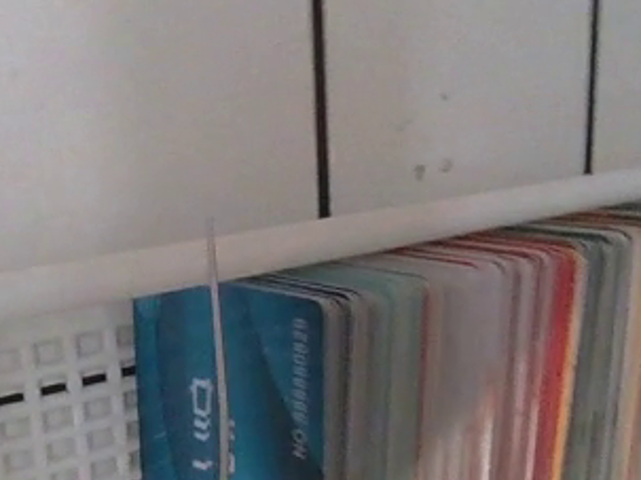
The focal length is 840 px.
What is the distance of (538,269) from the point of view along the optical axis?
7.01 inches

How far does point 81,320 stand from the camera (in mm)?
176

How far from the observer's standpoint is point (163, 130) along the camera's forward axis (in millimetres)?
185

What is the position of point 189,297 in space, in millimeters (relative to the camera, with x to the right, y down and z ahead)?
(-27, 12, 167)

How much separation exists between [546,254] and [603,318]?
0.082ft

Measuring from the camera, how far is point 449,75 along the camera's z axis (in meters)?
0.233

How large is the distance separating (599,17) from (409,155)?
80 mm

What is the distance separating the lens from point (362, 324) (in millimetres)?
152

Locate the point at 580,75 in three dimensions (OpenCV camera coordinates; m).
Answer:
(0.075, -0.048, 0.263)

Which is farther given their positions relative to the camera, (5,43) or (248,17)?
(248,17)

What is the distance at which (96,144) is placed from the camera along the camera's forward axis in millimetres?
176

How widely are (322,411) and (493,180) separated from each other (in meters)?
0.119

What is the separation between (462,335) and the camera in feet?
0.550

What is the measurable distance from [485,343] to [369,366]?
0.098ft

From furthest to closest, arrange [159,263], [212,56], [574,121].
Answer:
[574,121]
[212,56]
[159,263]

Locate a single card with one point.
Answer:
(212, 407)

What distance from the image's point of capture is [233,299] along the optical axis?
0.516ft

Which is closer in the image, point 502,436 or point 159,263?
point 159,263
